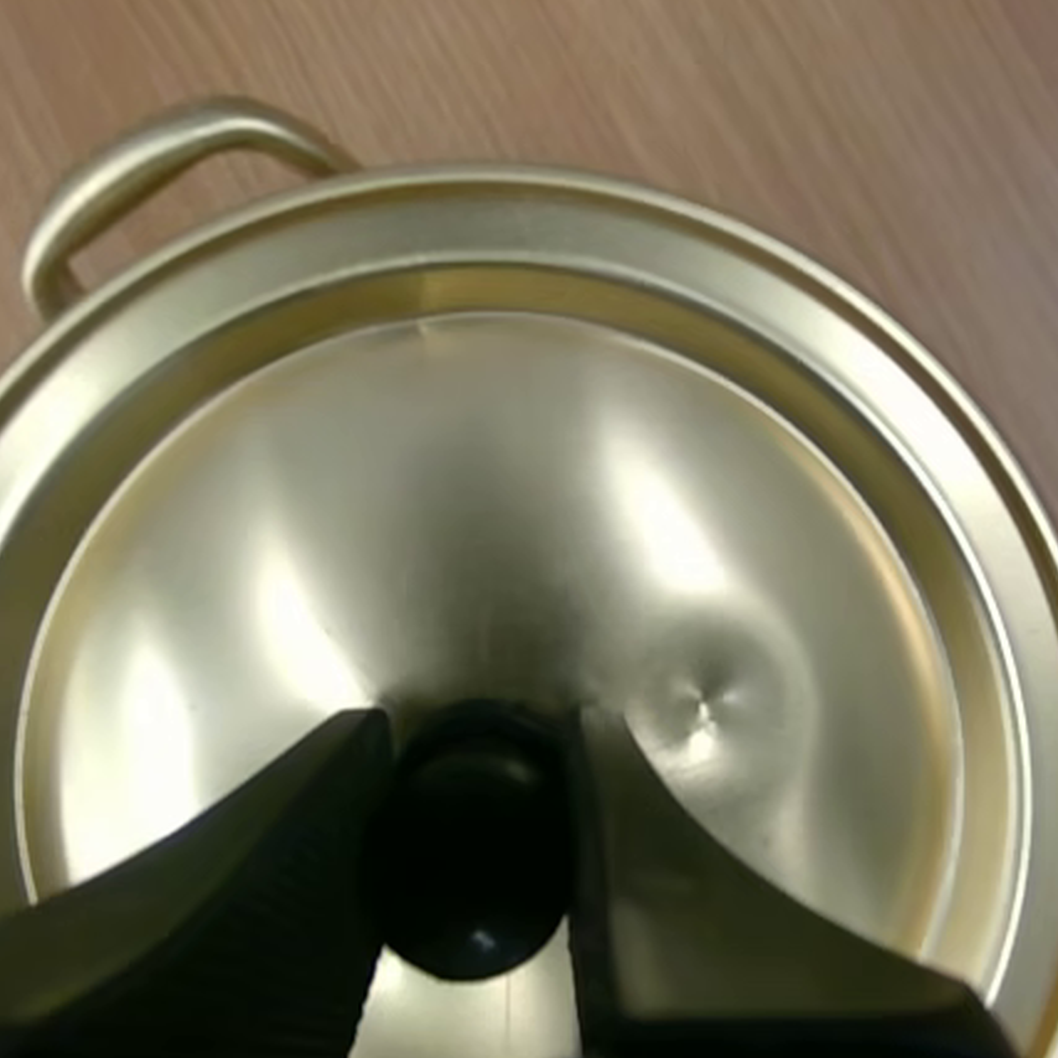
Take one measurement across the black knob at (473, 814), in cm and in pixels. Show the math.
Real span: about 3.3 cm
Edge pixels: (473, 704), (473, 979)
Span in the image = 979 - 704 = 275 px
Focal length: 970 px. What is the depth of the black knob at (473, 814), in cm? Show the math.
Distance = focal length * real span / span in the image = 970 * 3.3 / 275 = 11.6 cm
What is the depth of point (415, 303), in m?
0.145
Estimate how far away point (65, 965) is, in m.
0.063
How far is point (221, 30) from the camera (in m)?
0.232
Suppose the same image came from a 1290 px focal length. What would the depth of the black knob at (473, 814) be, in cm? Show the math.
Distance = focal length * real span / span in the image = 1290 * 3.3 / 275 = 15.5 cm
